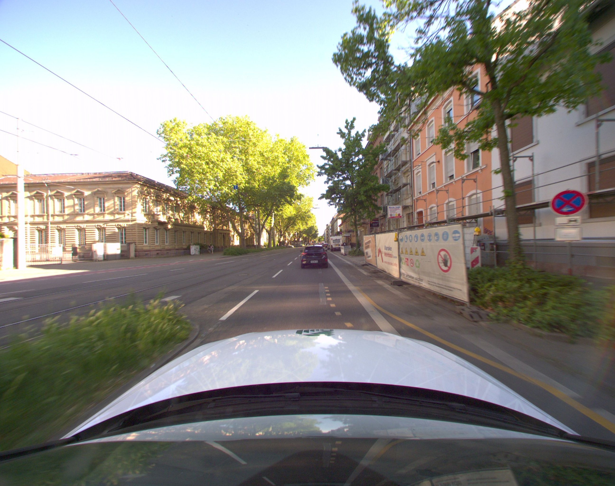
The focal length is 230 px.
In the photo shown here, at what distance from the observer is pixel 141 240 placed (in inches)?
1218

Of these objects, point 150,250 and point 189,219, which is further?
point 189,219

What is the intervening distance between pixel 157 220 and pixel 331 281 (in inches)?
1310

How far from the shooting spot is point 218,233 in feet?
175

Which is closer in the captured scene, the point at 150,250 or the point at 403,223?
the point at 403,223

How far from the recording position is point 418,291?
726 cm

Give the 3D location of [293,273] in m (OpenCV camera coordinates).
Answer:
(-0.98, 1.64, 12.14)

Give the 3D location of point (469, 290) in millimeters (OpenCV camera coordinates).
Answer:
(3757, 1155, 5483)

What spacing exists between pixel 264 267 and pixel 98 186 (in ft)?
99.6

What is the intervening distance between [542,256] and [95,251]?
3621 centimetres

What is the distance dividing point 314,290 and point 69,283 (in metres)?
11.7

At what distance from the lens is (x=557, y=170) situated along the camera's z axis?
27.2 ft

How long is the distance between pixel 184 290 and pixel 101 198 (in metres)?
33.4

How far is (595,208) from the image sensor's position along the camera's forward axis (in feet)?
23.7

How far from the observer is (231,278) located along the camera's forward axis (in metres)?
10.8

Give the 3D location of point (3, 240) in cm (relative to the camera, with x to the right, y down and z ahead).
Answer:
(-2385, -8, 1780)

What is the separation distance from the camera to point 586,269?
7.44 meters

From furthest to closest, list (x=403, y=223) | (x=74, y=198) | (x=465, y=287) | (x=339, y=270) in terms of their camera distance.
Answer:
1. (x=74, y=198)
2. (x=403, y=223)
3. (x=339, y=270)
4. (x=465, y=287)

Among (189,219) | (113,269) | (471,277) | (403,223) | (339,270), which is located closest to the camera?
(471,277)

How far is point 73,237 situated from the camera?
30461 mm

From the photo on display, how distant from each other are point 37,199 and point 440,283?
156ft

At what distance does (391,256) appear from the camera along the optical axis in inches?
367

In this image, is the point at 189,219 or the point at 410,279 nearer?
the point at 410,279
